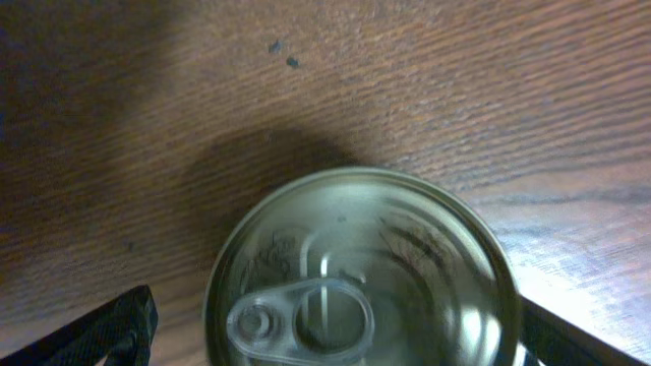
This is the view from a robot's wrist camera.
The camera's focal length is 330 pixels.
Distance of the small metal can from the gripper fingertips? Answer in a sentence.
The distance separating the small metal can from the fingertips is 19 mm.
